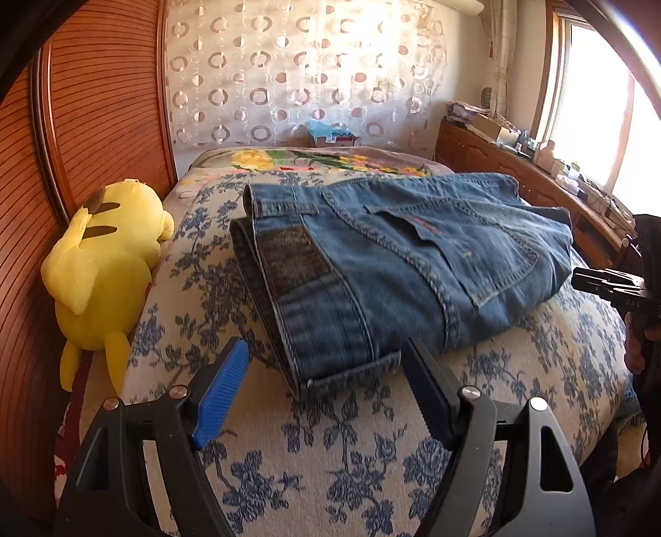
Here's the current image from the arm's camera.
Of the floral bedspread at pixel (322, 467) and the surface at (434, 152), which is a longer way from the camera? the surface at (434, 152)
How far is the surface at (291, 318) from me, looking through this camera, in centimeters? about 13.2 cm
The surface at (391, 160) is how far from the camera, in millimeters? about 1302 mm
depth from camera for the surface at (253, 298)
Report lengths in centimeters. about 19.4 cm
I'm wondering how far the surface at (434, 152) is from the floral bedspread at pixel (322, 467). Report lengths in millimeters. about 2554 mm
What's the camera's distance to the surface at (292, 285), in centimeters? about 15.0 cm
